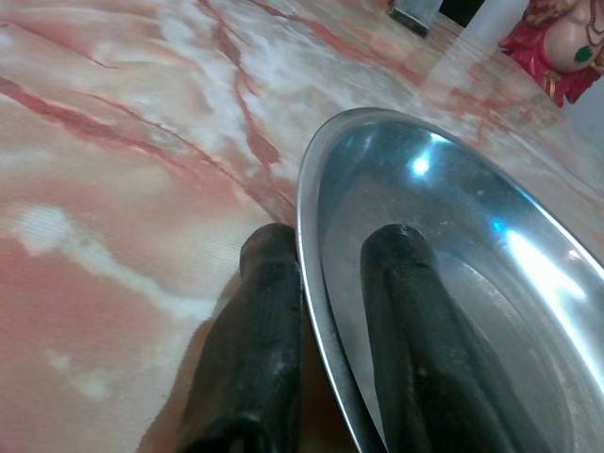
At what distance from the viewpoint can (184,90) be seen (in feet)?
0.595

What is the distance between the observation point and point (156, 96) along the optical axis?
168 mm

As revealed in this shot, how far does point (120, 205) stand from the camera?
124 mm

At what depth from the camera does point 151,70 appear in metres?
0.180

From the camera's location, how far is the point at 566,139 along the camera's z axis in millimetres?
518

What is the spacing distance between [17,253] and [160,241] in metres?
0.037

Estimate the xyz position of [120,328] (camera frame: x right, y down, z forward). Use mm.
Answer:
(-48, 27, 100)

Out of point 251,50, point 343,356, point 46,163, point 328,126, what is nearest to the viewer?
point 343,356

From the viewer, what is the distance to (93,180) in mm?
125

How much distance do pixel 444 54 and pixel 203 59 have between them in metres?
0.415

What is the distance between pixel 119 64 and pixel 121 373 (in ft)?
0.457

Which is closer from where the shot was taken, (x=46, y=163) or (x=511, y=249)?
(x=46, y=163)

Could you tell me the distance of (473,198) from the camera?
19.8 centimetres

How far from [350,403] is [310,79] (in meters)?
0.224

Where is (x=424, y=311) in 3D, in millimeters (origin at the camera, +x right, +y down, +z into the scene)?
(20, 15, 66)

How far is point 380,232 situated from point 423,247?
0.037ft

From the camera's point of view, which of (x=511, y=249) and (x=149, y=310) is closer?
(x=149, y=310)

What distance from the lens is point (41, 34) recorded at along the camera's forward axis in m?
0.161

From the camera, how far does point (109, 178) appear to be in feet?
0.422

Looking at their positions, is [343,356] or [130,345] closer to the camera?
[343,356]

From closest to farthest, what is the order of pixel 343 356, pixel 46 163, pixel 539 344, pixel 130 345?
pixel 343 356, pixel 130 345, pixel 46 163, pixel 539 344

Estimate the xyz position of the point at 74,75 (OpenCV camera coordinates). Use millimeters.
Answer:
(-93, -60, 153)

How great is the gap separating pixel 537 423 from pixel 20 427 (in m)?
0.166
